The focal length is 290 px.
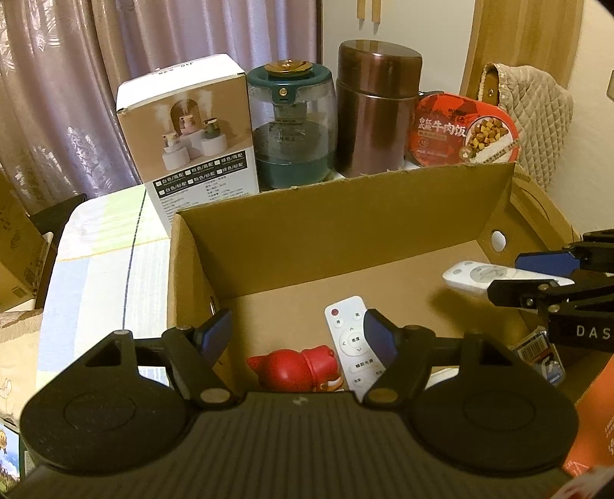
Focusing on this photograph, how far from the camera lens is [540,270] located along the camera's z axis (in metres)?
0.159

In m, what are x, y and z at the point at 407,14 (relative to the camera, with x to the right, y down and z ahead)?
(0.252, -0.540, 0.474)

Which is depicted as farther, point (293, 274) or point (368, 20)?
point (368, 20)

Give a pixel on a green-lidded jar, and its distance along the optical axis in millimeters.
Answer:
(291, 127), 307 millimeters

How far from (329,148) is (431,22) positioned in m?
0.426

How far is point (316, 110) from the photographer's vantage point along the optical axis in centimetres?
30.9

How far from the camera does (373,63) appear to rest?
27.6 centimetres

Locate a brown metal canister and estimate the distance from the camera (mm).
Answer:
[376,107], 316 mm

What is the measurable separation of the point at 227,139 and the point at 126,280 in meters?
0.206

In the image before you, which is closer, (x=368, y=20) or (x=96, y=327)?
(x=96, y=327)

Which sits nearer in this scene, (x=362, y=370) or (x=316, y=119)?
(x=362, y=370)

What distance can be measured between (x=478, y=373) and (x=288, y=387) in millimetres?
165

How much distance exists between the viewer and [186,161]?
0.277 m

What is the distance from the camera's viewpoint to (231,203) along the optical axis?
19.4 cm

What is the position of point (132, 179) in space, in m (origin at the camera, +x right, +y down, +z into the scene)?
(-0.814, -0.317, 1.196)

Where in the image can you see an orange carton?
(595, 414)

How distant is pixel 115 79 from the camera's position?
2.554 ft

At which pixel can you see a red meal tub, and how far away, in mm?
(464, 130), 368 mm

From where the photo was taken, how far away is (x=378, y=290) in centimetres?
28.8

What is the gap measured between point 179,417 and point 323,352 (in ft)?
0.600

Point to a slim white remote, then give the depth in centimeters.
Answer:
(352, 341), 24.1 centimeters

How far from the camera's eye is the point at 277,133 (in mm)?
310

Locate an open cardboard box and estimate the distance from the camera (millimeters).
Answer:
[337, 215], 229 millimeters
